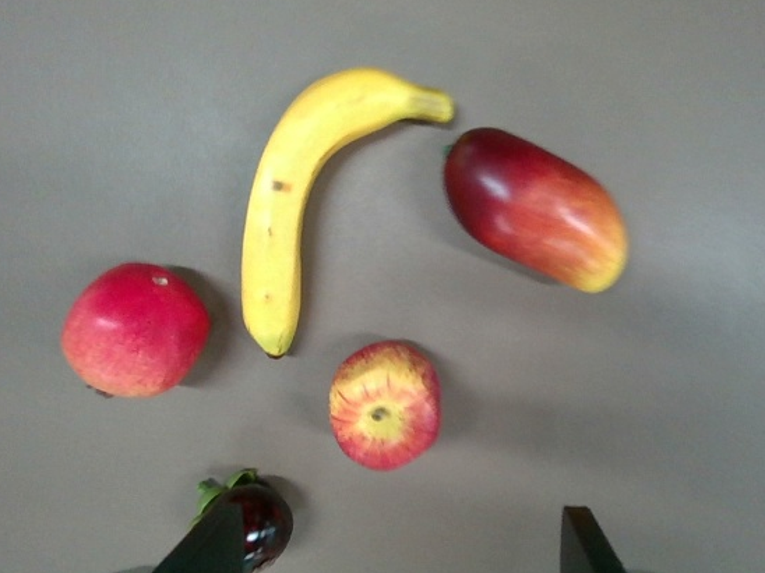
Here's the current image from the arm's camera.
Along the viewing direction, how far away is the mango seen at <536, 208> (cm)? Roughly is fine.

approximately 29 cm

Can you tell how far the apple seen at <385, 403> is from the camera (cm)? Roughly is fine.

approximately 31 cm

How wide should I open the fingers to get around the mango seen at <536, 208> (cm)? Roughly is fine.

approximately 6 cm

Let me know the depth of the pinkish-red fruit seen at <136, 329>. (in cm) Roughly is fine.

approximately 30 cm

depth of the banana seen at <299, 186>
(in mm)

approximately 311 mm

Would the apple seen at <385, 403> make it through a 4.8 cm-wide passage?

nope

